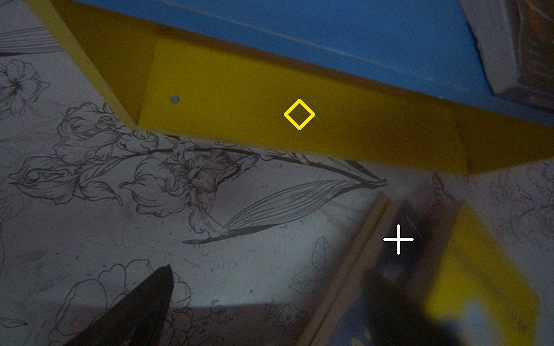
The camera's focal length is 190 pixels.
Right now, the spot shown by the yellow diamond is two hundred eight millimetres from the gripper tips.
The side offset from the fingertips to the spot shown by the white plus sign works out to one hundred forty-five millimetres right.
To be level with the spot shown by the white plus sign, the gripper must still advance ninety-two millimetres.
